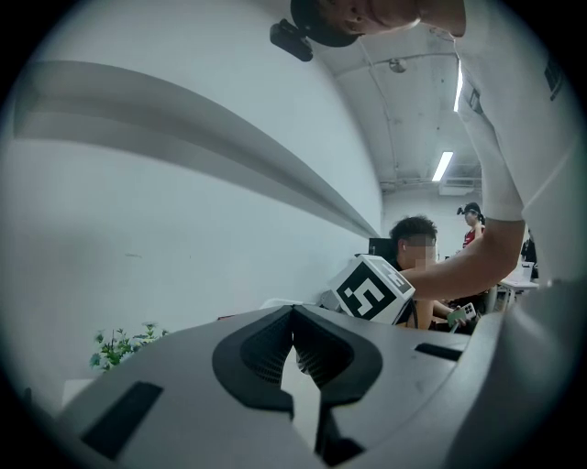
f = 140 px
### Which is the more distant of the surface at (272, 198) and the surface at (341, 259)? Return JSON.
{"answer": "surface at (341, 259)"}

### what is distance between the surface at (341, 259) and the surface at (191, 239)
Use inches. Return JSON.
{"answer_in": 53.3}

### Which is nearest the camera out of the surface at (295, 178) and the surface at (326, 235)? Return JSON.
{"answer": "surface at (295, 178)"}

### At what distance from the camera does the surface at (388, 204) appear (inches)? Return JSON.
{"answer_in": 169.9}

